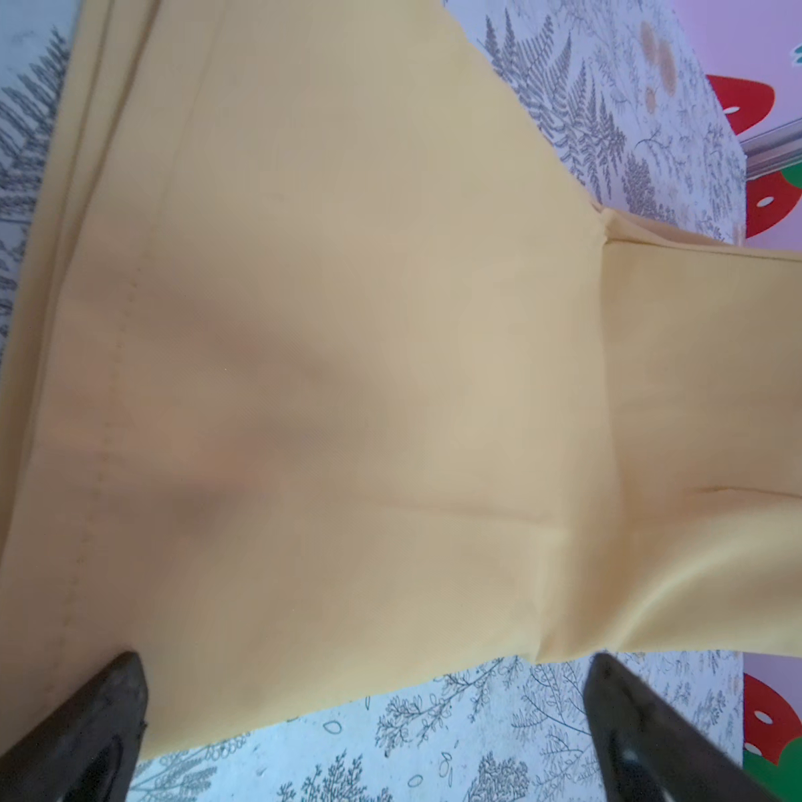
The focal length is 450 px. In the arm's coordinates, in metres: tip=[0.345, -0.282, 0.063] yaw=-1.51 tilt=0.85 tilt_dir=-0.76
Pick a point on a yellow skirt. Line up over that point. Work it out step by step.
Yellow skirt: pixel (410, 419)
Going straight down, the gripper lands at: (275, 613)
Error right in the picture: about 0.046 m
Error up in the picture: about 0.053 m
Picture right, in the arm's axes = (cos(yaw), sin(yaw)) = (cos(-1.51), sin(-1.51)) = (0.061, -0.998)
Picture up, in the arm's axes = (-sin(yaw), cos(yaw)) = (0.998, 0.061)
Move = error right * picture right + error up * picture up = 0.046 * (0.061, -0.998) + 0.053 * (0.998, 0.061) = (0.056, -0.043) m
Goal = tip + move = (0.345, -0.282) + (0.056, -0.043) = (0.401, -0.325) m
Distance to move = sqrt(0.056^2 + (-0.043)^2) = 0.071 m
Lined up to begin with (within 0.02 m)? 0.071 >= 0.02, so no
